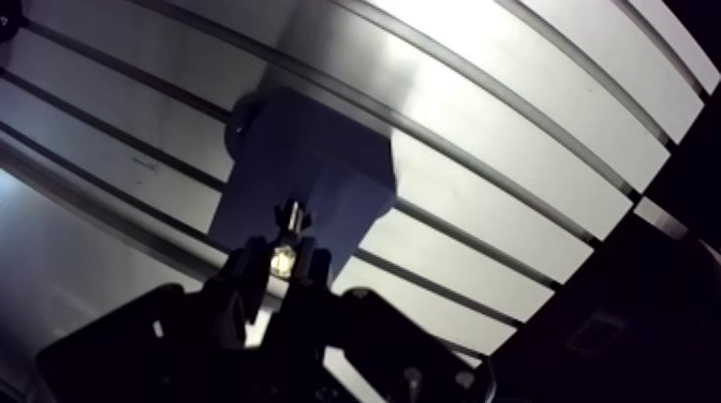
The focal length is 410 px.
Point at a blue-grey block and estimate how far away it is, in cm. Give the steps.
Location: (313, 159)
Edges: (235, 162), (392, 203)
Apparent size = √((392 - 235)² + (203 - 162)²) = 162 px
Real size ≈ 7.8 cm
Distance = focal length · real size / apparent size = 410 · 7.8 / 162 = 19.7 cm
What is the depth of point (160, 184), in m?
0.279
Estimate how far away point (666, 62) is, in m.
0.209
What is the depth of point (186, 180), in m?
0.277
